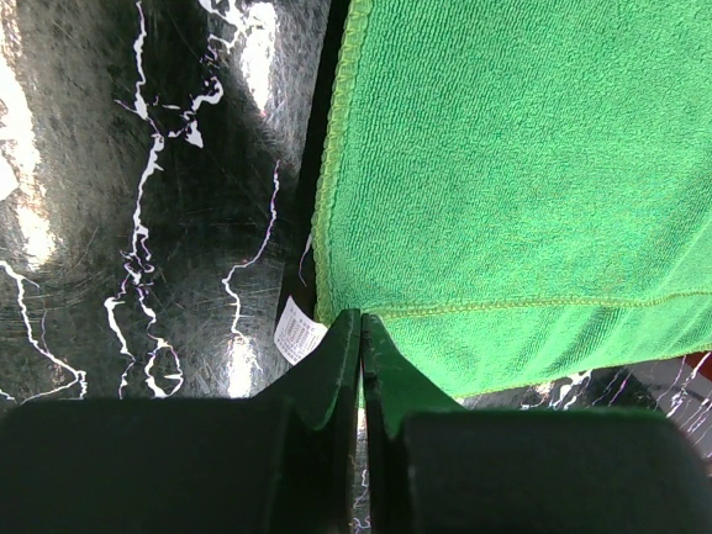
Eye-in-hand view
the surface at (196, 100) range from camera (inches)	4.7
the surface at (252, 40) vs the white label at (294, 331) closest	surface at (252, 40)
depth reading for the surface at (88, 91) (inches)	4.3
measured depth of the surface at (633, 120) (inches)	6.5
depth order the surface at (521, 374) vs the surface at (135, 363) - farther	surface at (521, 374)
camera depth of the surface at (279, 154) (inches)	5.3
